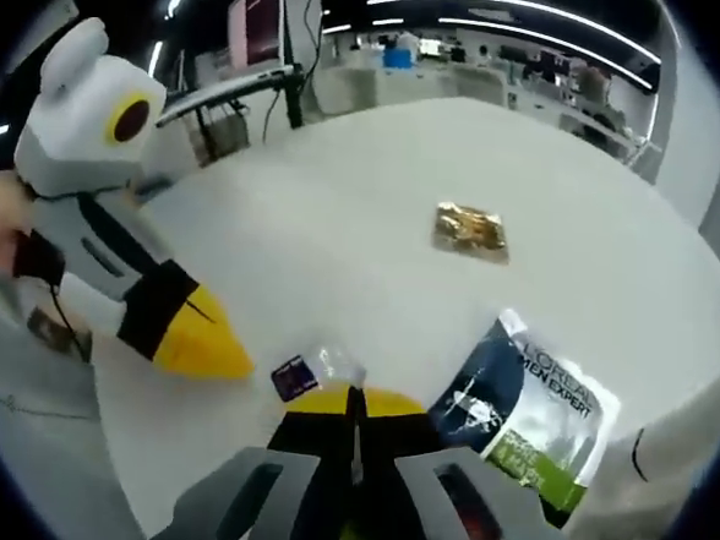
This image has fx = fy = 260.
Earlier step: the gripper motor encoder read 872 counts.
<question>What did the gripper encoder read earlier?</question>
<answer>The gripper motor encoder read 872 counts.</answer>
<question>How far away does the sachet @ (317,369) sit from the point where this was shot, in millimetres? Answer in a sentence.</question>
<answer>It's roughly 134 mm from the lens.</answer>
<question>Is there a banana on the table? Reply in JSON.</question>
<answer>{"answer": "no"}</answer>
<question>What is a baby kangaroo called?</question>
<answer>A joey</answer>
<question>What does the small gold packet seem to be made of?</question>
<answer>Shiny metallic foil</answer>
<question>The gold foil packet @ (470,228) — depth, in millimetres? Tell me briefly.</question>
<answer>Approximately 210 mm.</answer>
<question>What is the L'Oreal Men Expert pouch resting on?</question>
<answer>The L'Oreal Men Expert pouch is resting on the white table.</answer>
<question>Distance of the spot at (332,407) from the lens, in millimetres? Tell me briefly.</question>
<answer>Roughly 86 mm from the viewpoint.</answer>
